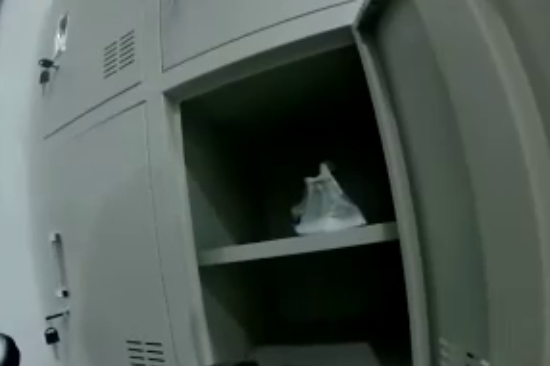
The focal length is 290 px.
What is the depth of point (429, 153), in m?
0.214
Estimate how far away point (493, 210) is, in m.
0.143
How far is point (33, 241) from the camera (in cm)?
45.1
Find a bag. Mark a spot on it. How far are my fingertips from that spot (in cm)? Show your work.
Where the fingertips would meet: at (254, 361), depth ≈ 10.7 cm
Bag: at (329, 199), depth ≈ 36.3 cm
Forward = object depth - fingertip depth = 36.3 - 10.7 = 25.6 cm
Right of the fingertips ≈ 8.0 cm
Down from the fingertips ≈ -8.6 cm
Total distance = √(forward² + right² + down²) = √(25.6² + 8.0² + (-8.6)²) = 28.2 cm
